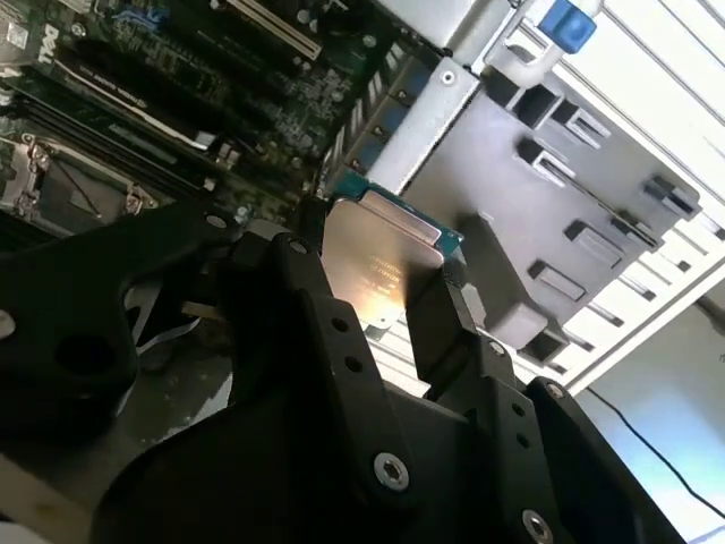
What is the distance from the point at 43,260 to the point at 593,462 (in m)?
0.112

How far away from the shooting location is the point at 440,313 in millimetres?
139

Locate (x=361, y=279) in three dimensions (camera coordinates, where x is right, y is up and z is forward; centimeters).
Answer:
(0.0, -0.3, 15.1)

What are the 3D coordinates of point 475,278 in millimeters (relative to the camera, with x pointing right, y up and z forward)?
(85, -5, 335)

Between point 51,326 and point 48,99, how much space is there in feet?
1.106

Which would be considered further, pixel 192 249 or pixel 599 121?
pixel 599 121

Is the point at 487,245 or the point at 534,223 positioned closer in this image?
the point at 487,245

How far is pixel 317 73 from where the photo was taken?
0.309 m

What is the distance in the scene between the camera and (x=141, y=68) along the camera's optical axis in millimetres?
308

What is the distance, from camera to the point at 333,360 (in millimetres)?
76

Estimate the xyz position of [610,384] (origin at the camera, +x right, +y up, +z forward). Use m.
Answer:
(0.300, -0.137, 0.537)

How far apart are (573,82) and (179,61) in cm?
28.7

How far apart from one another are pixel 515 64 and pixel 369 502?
195mm

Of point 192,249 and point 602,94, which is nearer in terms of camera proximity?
point 192,249

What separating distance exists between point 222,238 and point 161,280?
19 mm

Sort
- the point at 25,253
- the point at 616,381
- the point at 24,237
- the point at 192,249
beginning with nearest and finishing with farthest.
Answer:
the point at 25,253 < the point at 192,249 < the point at 24,237 < the point at 616,381

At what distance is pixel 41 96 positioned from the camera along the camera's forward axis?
0.315m

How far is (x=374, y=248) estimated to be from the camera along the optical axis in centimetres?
14.4

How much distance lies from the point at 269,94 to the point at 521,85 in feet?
0.602

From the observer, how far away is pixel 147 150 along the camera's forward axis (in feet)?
1.094

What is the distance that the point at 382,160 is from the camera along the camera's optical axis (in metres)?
0.189

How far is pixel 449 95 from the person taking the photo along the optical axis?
17.6 cm

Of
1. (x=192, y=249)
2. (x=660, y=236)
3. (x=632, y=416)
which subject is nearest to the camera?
(x=192, y=249)
